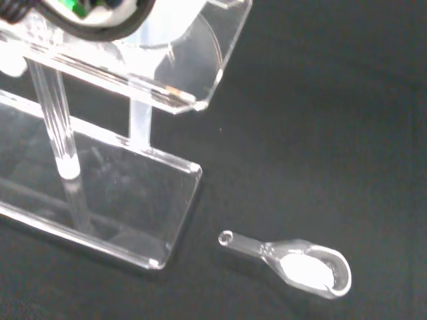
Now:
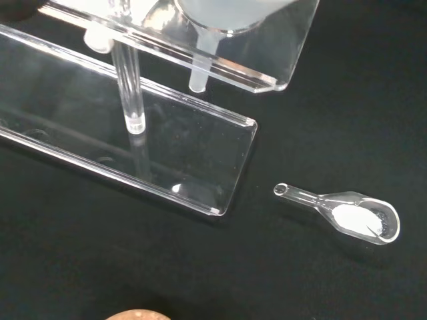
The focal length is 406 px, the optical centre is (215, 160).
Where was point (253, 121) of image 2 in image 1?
[198, 166]
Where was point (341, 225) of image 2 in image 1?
[291, 278]
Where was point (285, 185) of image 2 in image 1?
[231, 233]
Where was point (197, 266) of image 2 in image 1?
out of view
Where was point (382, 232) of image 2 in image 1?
[334, 284]
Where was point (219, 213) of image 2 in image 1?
[158, 265]
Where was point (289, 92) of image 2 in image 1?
[236, 138]
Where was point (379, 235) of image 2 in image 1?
[331, 288]
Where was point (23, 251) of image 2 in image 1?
out of view
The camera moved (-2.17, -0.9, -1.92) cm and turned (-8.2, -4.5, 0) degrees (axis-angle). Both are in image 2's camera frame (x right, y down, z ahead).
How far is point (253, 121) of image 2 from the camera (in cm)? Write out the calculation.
In image 1: (198, 166)
Lens distortion: small
Corrected for the turn = (198, 166) rotated by (8.2, 4.5, 0) degrees = (230, 108)
Shift in x = 230 - 253 = -23 px
Pixels from centre = 230 - 215 = 15 px
Depth = (focal length * move right - pixels from centre * move ahead) / shift = (406 * (-2.17) - 15 * (-1.92)) / (-23) = (-881.02 - (-28.8)) / (-23) = -852.22 / (-23) = 37.1 cm
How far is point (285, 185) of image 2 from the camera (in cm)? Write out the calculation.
In image 1: (231, 233)
Lens distortion: small
Corrected for the turn = (231, 233) rotated by (8.2, 4.5, 0) degrees = (263, 174)
Shift in x = 263 - 285 = -22 px
Pixels from centre = 263 - 215 = 48 px
Depth = (focal length * move right - pixels from centre * move ahead) / shift = (406 * (-2.17) - 48 * (-1.92)) / (-22) = (-881.02 - (-92.16)) / (-22) = -788.86 / (-22) = 35.9 cm
